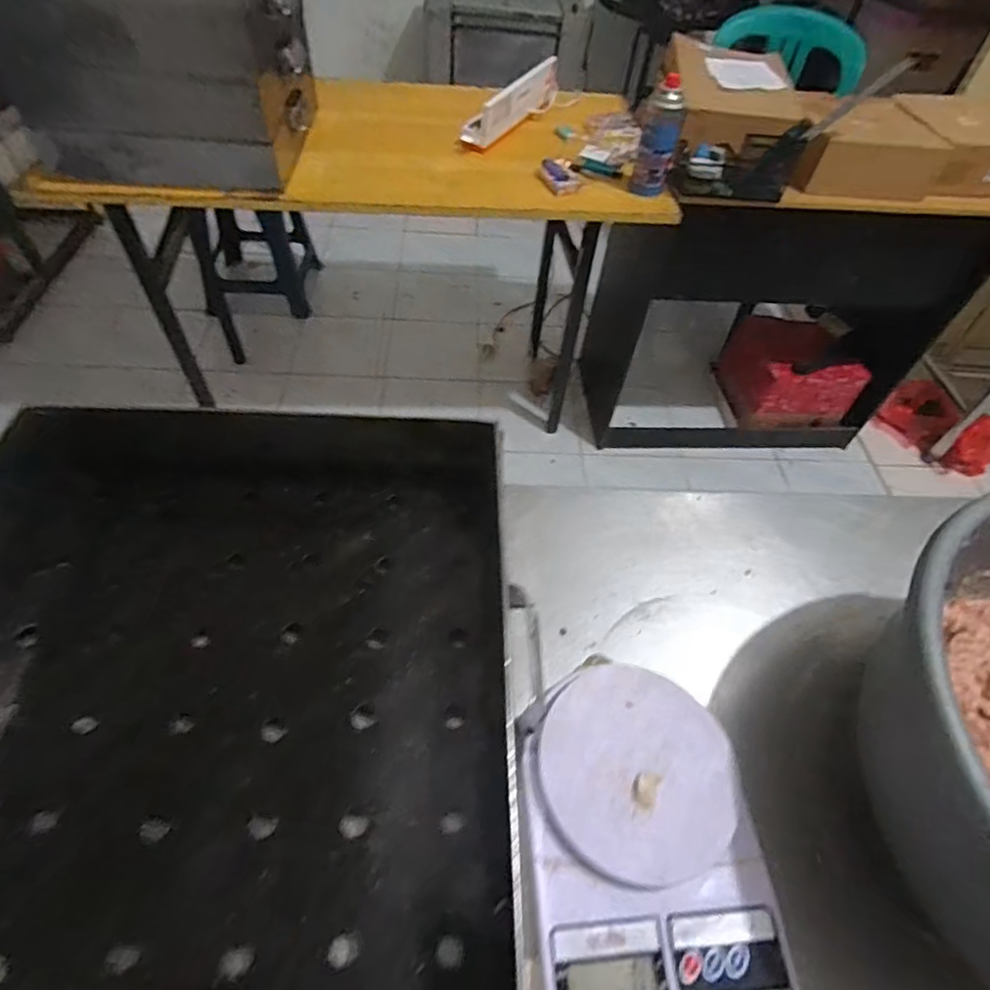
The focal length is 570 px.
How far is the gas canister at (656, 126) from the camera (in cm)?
105.8
